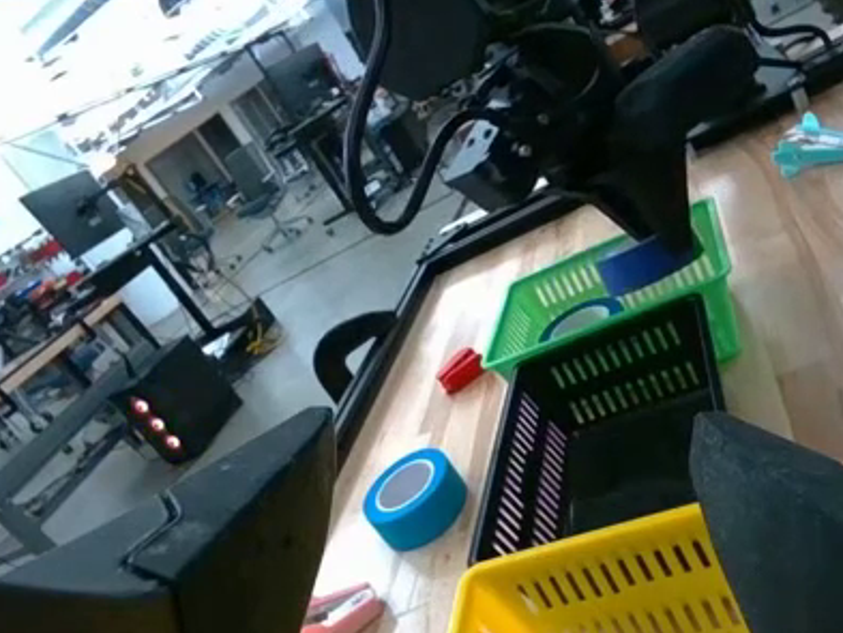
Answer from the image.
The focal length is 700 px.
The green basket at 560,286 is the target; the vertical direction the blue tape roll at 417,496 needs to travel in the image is up.
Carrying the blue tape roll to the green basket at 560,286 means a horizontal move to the right in the frame.
